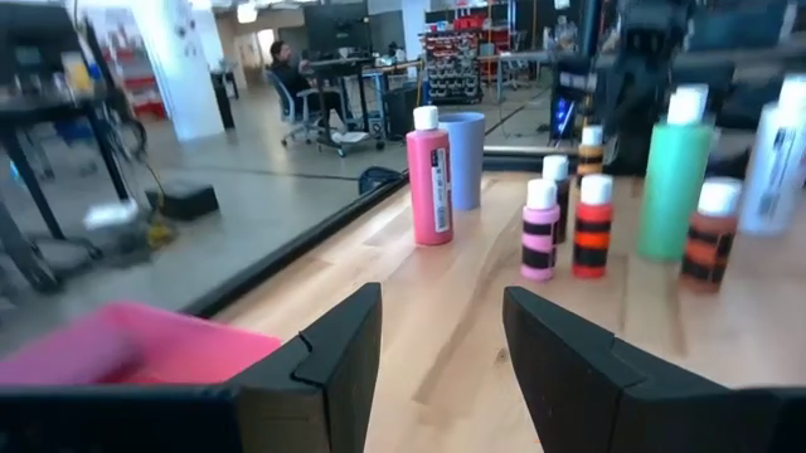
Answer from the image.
Q1. How far would my fingertips travel in a straight line to get to the white cap located at (597, 183)? A rough figure will do. Spell it out.
A1. three hundred twenty-two millimetres

Q2. How much approach distance remains between the fingertips and the pink bottle located at (426, 139)? A rough figure will do. Spell it out.
A2. three hundred fifty-seven millimetres

